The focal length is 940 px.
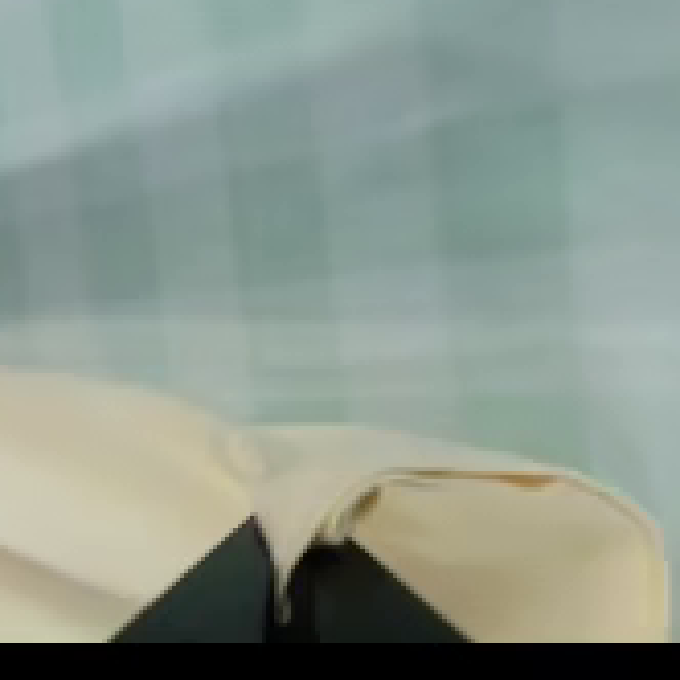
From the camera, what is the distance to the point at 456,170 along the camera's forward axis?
0.896ft

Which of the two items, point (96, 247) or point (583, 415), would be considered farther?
point (96, 247)

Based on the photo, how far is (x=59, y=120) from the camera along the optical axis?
36.8cm

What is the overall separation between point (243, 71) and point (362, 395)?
0.115 m

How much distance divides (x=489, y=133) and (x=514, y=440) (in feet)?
0.288

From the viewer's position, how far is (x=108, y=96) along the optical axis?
35.0 cm

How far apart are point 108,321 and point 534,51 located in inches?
7.65

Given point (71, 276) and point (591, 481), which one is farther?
point (71, 276)

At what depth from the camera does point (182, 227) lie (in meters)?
0.338

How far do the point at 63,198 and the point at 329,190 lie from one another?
13.1cm

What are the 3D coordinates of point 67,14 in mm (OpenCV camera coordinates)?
(-105, -126, 357)

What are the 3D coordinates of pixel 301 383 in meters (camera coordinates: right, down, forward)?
(-0.013, 0.015, 0.317)

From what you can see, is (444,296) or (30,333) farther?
(30,333)

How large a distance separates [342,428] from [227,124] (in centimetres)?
11.0

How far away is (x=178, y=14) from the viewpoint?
325mm

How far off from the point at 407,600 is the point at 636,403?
12.8 cm

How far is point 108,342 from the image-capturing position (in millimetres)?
369

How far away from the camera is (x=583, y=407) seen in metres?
0.261

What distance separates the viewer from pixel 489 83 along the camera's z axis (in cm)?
26.4

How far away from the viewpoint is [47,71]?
368 millimetres

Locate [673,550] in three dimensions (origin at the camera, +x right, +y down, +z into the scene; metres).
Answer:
(0.088, 0.056, 0.255)
